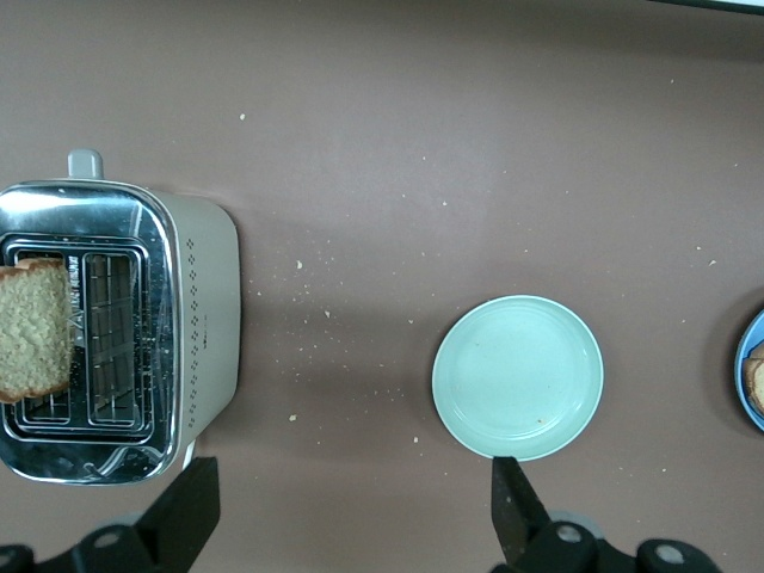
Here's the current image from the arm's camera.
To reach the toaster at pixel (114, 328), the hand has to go left.
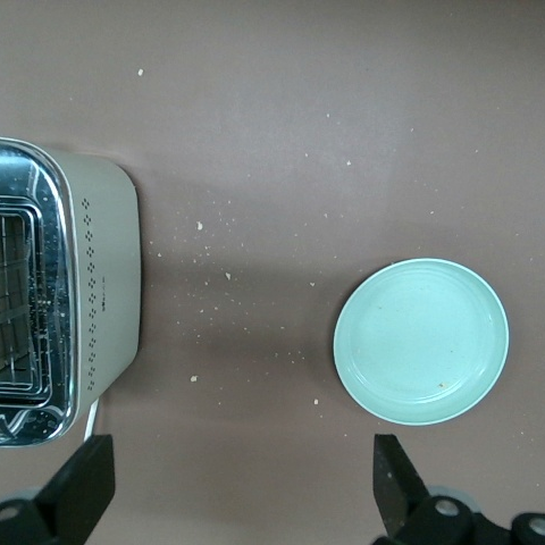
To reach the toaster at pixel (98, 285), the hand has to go left.
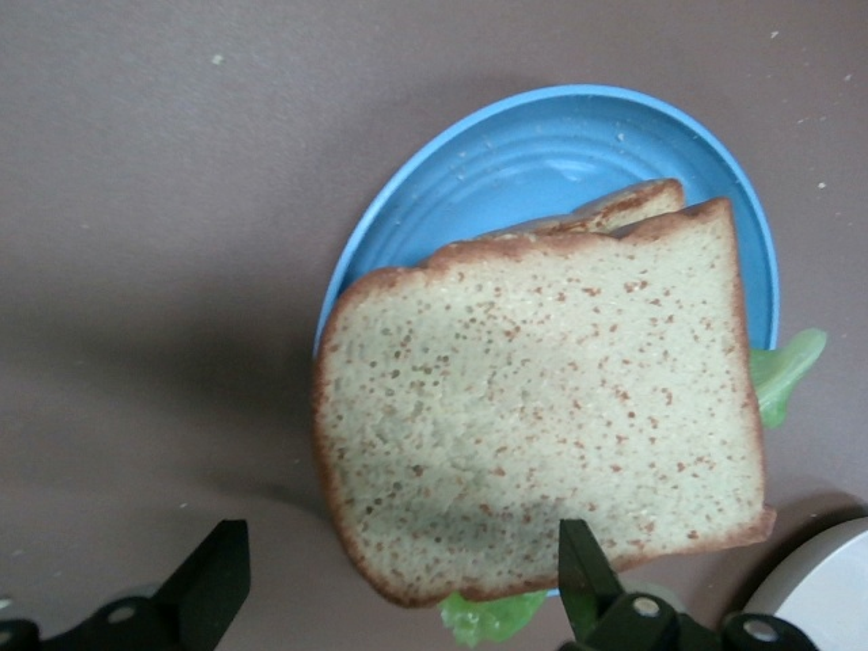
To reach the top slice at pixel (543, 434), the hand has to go right.
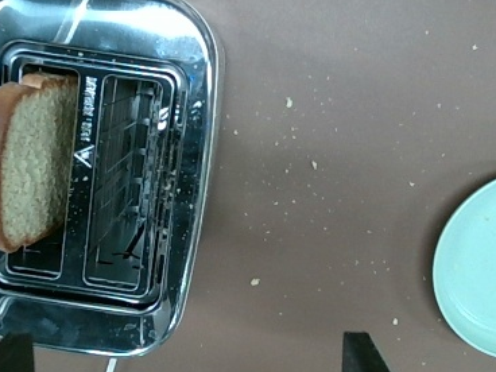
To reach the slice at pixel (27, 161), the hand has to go left.
